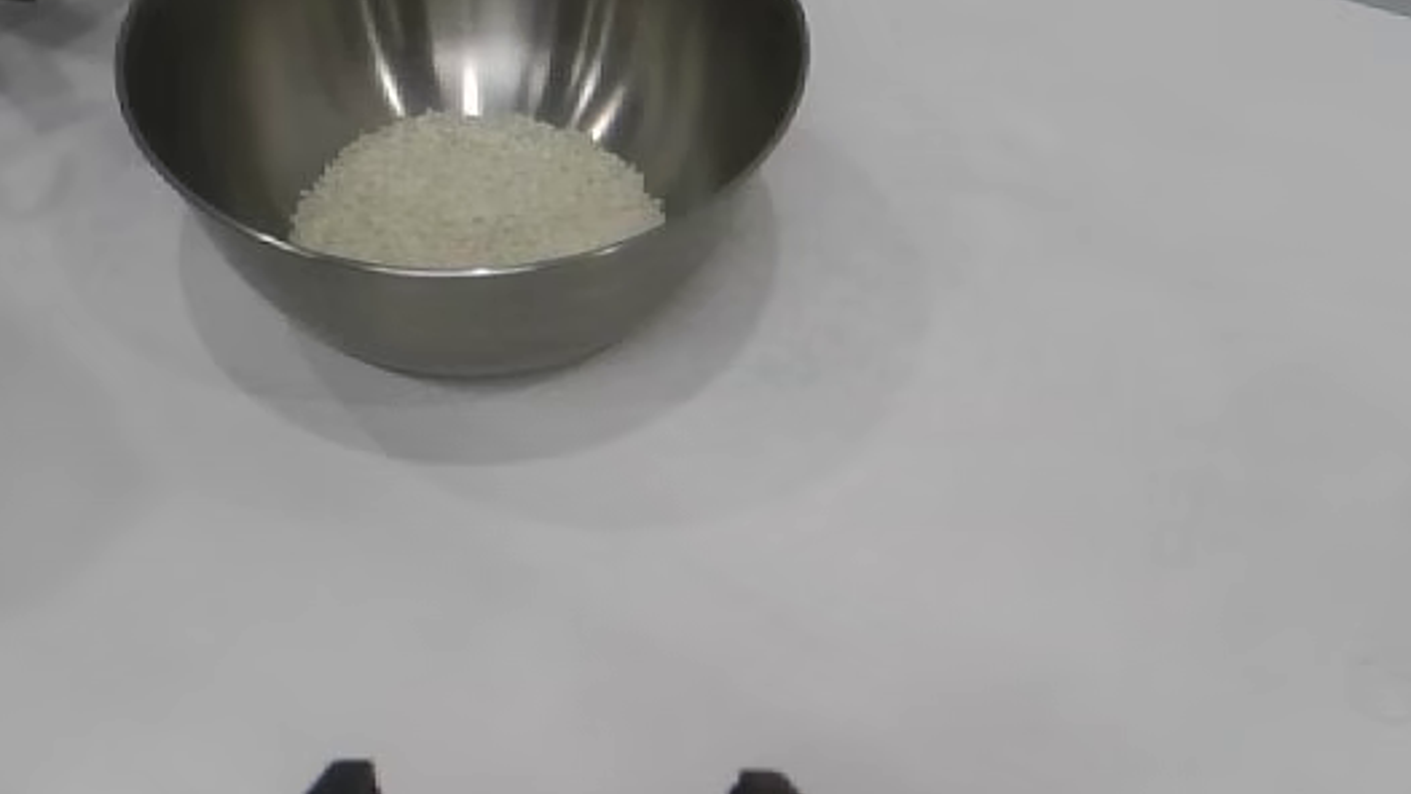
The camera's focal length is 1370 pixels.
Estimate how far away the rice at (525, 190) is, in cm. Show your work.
Actual size ≈ 9.7 cm
Edges: (312, 190), (645, 190)
Size in the image = 645 − 312 = 333 px
Distance from the camera = focal length × actual size ÷ size in the image = 1370 × 9.7 ÷ 333 = 39.9 cm
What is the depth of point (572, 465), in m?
0.358
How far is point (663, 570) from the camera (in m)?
0.340
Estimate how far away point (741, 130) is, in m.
0.365
